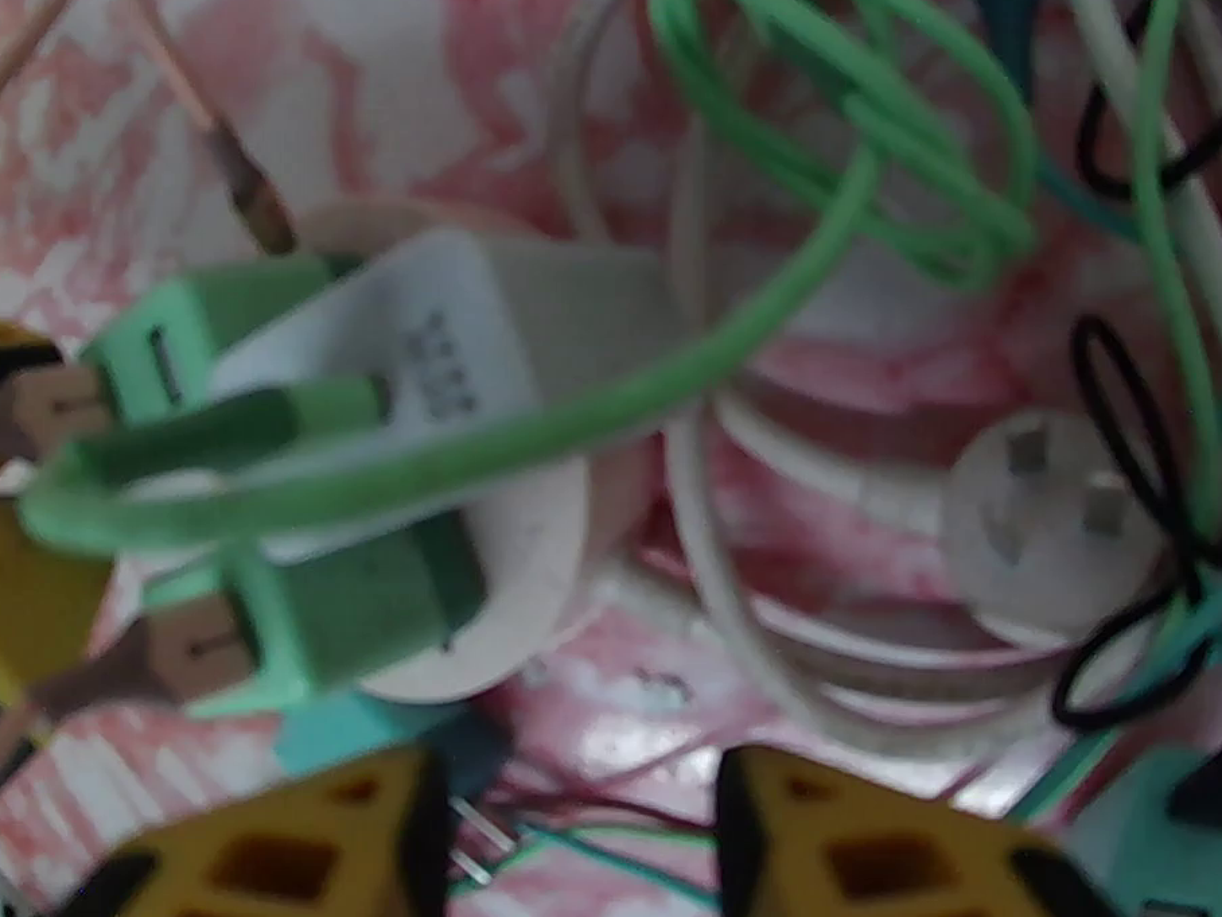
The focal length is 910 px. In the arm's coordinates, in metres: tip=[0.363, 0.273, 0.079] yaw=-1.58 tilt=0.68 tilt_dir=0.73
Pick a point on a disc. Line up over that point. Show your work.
Disc: pixel (541, 562)
Going straight down, the gripper lands at: (771, 646)
Offset right in the image ≈ -0.036 m
Offset up in the image ≈ 0.015 m
Image right, in the arm's axes = (cos(yaw), sin(yaw)) = (cos(-1.58), sin(-1.58)) = (-0.009, -1.000)
Image up, in the arm's axes = (-sin(yaw), cos(yaw)) = (1.000, -0.009)
Move = offset right * image right + offset up * image up = -0.036 * (-0.009, -1.000) + 0.015 * (1.000, -0.009) = (0.015, 0.036) m
Target = tip + move = (0.363, 0.273) + (0.015, 0.036) = (0.378, 0.309) m
Distance to move = sqrt(0.015^2 + 0.036^2) = 0.039 m
Lined up to begin with (within 0.02 m)? 0.039 >= 0.02, so no
